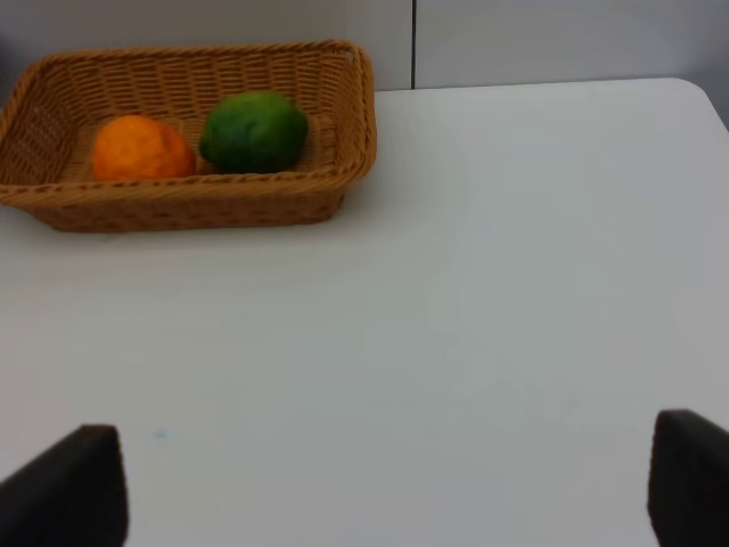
depth of the tan basket @ <172, 210>: 52.1 centimetres
depth of point <272, 177>: 49.5 centimetres
depth of point <584, 446>: 41.6 centimetres
depth of point <316, 525>: 38.7 centimetres
